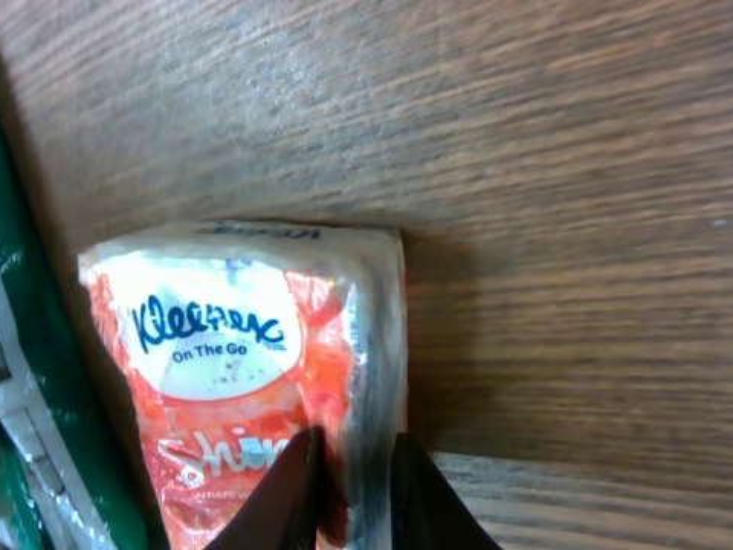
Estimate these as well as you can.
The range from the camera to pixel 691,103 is 6 centimeters.
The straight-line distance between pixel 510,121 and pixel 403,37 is 2 centimeters.
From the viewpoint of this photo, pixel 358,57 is 8 centimeters away.
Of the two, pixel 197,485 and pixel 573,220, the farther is pixel 197,485.
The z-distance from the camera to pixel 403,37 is 7 centimeters.
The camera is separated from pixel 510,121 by 7 centimeters.
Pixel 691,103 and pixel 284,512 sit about 7 centimeters from each other.
